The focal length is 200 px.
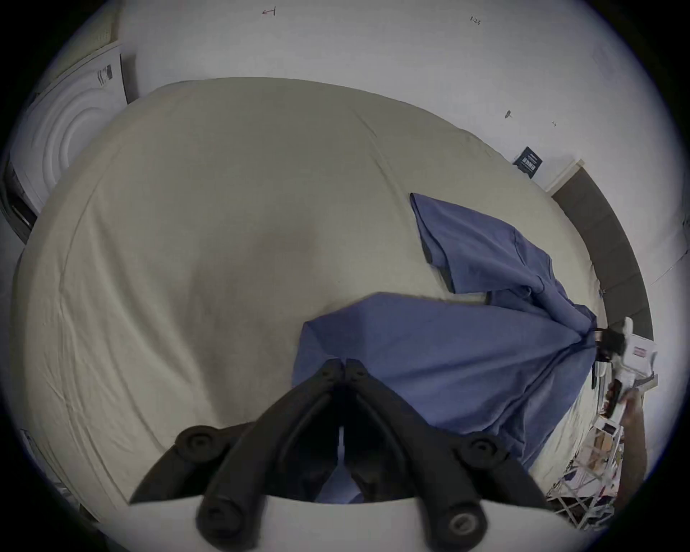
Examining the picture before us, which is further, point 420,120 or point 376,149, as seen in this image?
point 420,120

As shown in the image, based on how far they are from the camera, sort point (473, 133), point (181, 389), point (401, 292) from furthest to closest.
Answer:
point (473, 133), point (401, 292), point (181, 389)

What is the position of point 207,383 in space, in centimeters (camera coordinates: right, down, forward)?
(-9.3, 7.2, 10.5)

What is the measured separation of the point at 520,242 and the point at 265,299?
40.9 cm

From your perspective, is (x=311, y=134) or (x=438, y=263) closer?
(x=438, y=263)

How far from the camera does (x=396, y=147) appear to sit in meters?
0.294

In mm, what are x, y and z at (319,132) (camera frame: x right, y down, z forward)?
(-39, -218, 257)

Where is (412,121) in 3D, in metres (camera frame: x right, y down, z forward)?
(0.174, -0.402, 0.410)

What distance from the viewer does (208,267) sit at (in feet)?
0.449

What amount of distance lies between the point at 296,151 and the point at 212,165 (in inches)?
4.16

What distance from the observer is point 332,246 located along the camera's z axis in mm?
173

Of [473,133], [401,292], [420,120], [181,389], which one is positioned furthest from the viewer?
[473,133]

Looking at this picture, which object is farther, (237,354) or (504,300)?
(504,300)

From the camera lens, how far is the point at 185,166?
0.171 meters

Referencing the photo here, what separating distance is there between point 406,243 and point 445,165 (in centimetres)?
25.3

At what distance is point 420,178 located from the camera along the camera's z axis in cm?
26.4

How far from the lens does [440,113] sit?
22.53 inches

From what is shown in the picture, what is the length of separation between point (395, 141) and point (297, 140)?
0.178m

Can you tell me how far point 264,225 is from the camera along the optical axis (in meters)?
0.165

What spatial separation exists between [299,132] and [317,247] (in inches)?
8.22

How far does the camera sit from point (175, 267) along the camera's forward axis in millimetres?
128

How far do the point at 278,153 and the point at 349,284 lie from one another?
0.605 feet

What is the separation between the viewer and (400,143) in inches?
12.11
